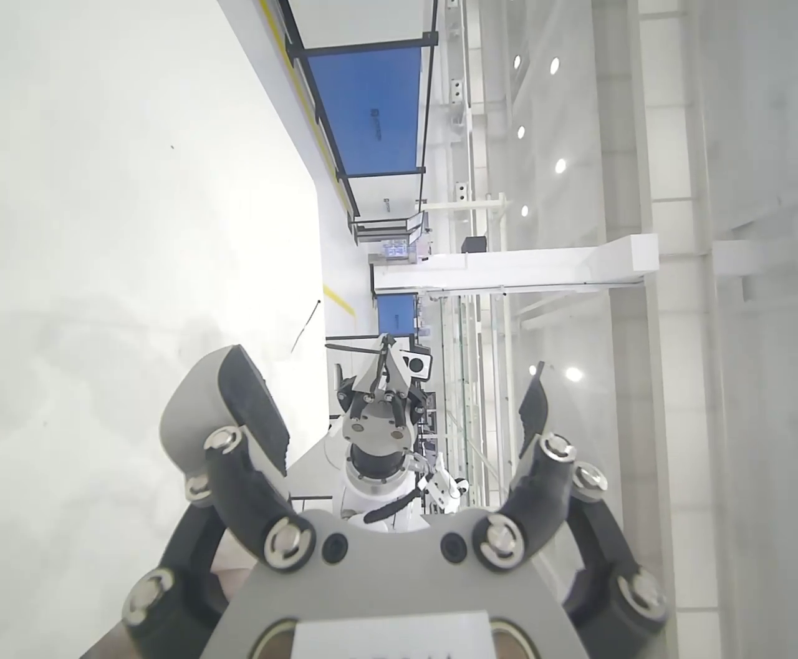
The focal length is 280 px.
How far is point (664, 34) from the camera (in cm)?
237.7
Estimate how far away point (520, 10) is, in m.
3.748
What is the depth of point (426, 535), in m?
0.060
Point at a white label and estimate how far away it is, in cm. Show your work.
Position in the image: (436, 634)
Edge pixels: (295, 635), (490, 635)
Size in pixels = 490 − 295 = 195 px
True size ≈ 3.3 cm
Depth = focal length × true size ÷ size in pixels = 280 × 3.3 ÷ 195 = 4.7 cm
